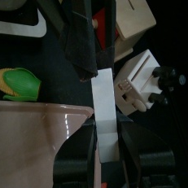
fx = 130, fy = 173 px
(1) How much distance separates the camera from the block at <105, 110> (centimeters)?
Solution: It's roughly 12 centimeters from the lens.
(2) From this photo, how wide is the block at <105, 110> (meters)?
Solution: I'd put it at 0.02 meters.
